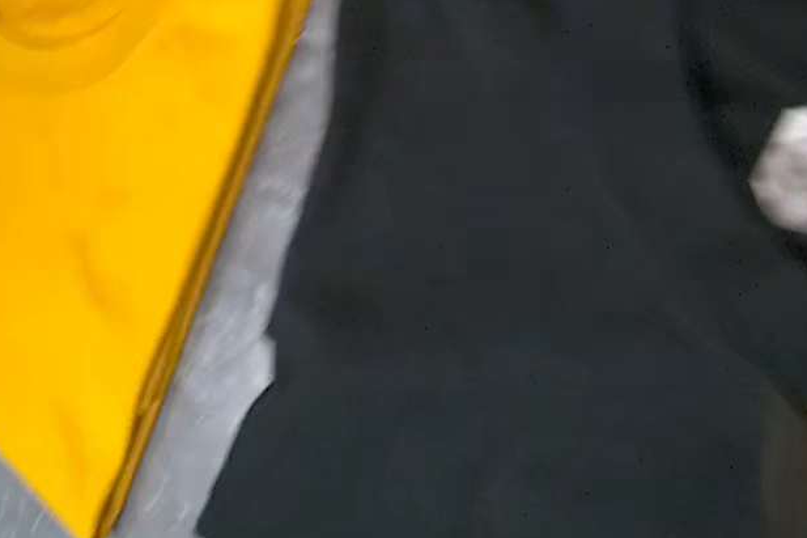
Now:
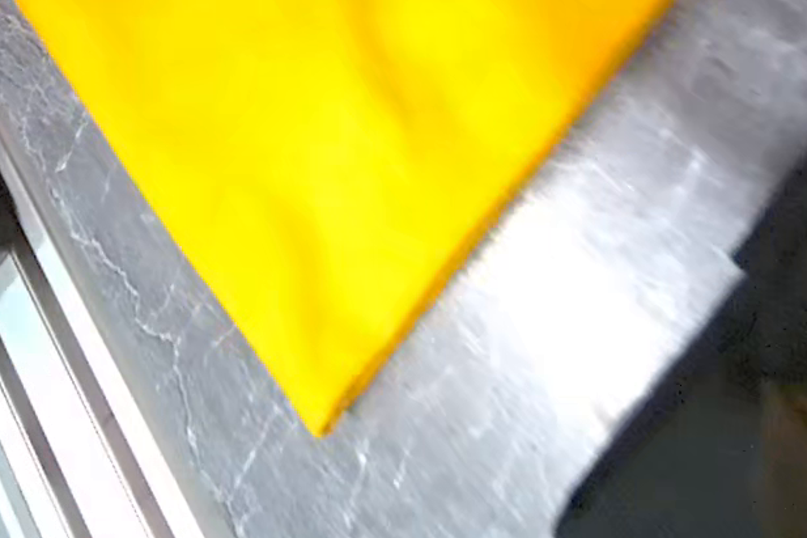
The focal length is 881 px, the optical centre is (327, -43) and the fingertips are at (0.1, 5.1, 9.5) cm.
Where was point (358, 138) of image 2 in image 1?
[87, 337]
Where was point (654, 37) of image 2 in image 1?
[230, 228]
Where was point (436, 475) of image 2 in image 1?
out of view
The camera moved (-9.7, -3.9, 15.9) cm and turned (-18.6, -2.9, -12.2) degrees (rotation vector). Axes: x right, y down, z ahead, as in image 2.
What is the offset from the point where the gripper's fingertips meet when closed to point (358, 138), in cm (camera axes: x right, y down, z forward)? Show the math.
Same point in image 1: (87, 337)
Lens distortion: small
Without the rotation = (87, 337) rotated by (18.6, 2.9, 12.2) degrees = (110, -19)
Shift in x = 110 - 358 = -248 px
Pixels from centre = 110 - 327 = -217 px
Depth = (focal length * move right - pixels from centre * move ahead) / shift = (881 * (-9.7) - (-217) * 15.9) / (-248) = (-8545.7 - (-3450.3)) / (-248) = -5095.4 / (-248) = 20.5 cm
Right of the camera: about 0.7 cm
Down from the camera: about 4.0 cm
From the fingertips = (right, down, depth) - fingertips = (0.7, 4.0, 20.5) - (0.1, 5.1, 9.5) = (0.6, -1.1, 11.0) cm
Between the fingers? no
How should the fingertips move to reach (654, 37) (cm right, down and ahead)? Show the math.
Same point in image 1: (230, 228)
Lens distortion: small
Without the rotation = (230, 228) rotated by (18.6, 2.9, 12.2) degrees = (255, -85)
Shift in x = 255 - 654 = -399 px
Pixels from centre = 255 - 327 = -72 px
Depth = (focal length * move right - pixels from centre * move ahead) / shift = (881 * (-9.7) - (-72) * 15.9) / (-399) = (-8545.7 - (-1144.8)) / (-399) = -7400.9 / (-399) = 18.5 cm
Right of the camera = (x - centre x) * depth / focal length = (654 - 327) * 18.5 / 881 = 6.9 cm
Down from the camera = (y - centre y) * depth / focal length = (37 - (-43)) * 18.5 / 881 = 1.7 cm
From the fingertips = (right, down, depth) - fingertips = (6.9, 1.7, 18.5) - (0.1, 5.1, 9.5) = (6.8, -3.4, 9.0) cm
Between the fingers? no
